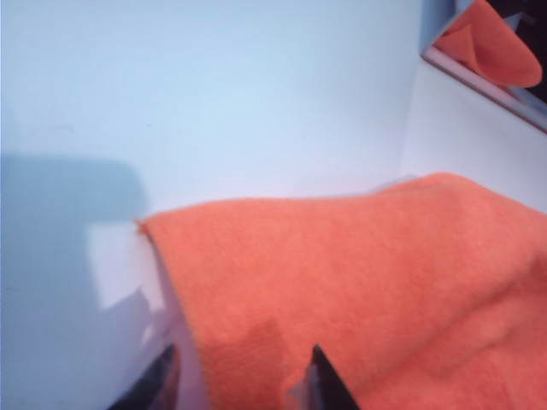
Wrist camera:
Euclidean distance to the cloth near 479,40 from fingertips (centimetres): 23.4
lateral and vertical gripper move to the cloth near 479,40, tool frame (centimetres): right 12.7, up 5.3
